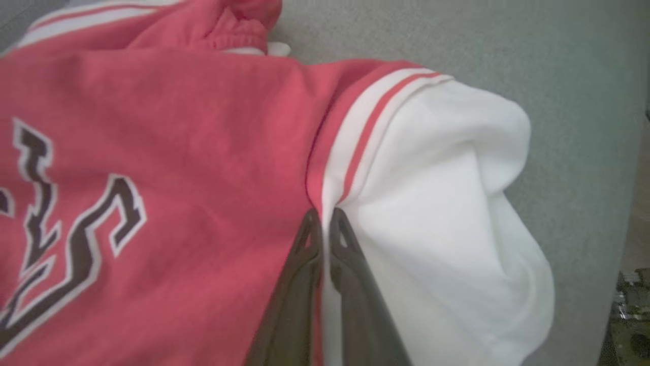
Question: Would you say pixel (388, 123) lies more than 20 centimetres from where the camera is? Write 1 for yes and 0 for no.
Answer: 0

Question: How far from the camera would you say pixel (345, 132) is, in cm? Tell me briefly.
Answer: Looks like 10.1 centimetres.

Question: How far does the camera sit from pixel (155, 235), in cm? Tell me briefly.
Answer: 9.0 centimetres, roughly.

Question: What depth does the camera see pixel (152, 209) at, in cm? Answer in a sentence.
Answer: I'd estimate 9.2 centimetres.

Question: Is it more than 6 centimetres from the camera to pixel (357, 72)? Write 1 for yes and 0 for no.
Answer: 1

